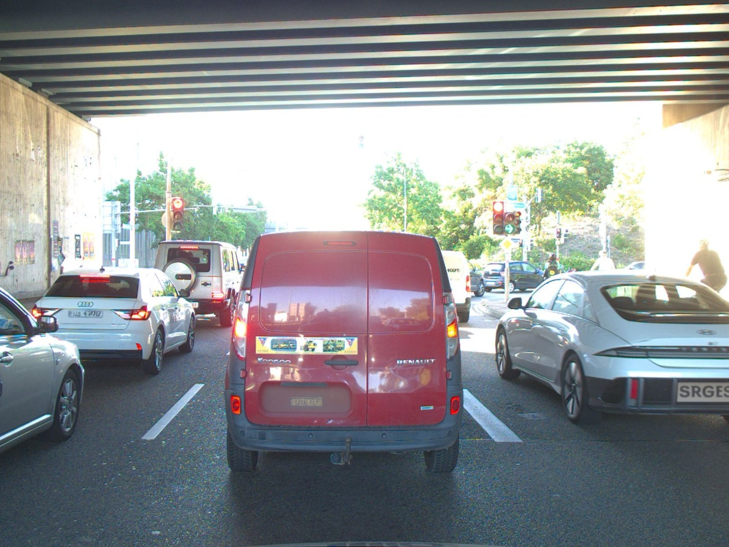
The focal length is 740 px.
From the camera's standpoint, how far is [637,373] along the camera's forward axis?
6428mm

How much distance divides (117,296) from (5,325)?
3.88 meters

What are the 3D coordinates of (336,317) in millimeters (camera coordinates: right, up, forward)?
(-192, -292, 5067)

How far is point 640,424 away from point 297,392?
3666 mm

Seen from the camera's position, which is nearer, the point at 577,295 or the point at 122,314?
the point at 577,295

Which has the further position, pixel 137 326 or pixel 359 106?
pixel 359 106

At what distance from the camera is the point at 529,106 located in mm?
18665

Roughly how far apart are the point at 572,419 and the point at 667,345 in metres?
1.54

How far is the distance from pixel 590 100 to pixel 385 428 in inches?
597

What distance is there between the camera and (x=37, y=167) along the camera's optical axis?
611 inches

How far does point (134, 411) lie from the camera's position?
25.1ft

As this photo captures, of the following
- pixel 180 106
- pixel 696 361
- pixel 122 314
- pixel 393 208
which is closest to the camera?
pixel 696 361

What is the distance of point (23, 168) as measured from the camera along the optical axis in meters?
14.8

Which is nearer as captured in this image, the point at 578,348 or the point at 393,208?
the point at 578,348

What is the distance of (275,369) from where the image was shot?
505 centimetres

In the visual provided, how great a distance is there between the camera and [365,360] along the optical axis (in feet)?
16.6

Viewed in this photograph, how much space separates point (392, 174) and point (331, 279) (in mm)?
69348

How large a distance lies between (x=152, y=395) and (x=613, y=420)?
5.11 meters

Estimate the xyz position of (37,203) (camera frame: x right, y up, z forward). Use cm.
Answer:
(-697, 141, 1549)

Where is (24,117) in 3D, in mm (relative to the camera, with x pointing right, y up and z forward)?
(-6929, 3021, 14807)

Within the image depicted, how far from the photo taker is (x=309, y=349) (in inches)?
196

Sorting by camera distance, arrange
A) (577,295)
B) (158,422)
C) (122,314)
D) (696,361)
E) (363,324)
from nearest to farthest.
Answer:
1. (363,324)
2. (696,361)
3. (158,422)
4. (577,295)
5. (122,314)

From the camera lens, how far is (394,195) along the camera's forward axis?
2962 inches
